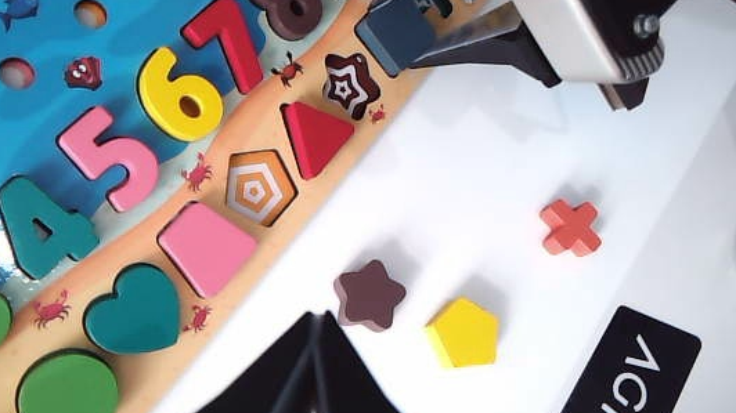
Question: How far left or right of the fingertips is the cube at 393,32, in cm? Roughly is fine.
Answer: 2 centimeters right.

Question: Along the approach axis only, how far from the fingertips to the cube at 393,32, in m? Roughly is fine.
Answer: About 0.22 meters.

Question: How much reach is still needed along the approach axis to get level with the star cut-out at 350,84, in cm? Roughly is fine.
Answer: About 21 centimeters.

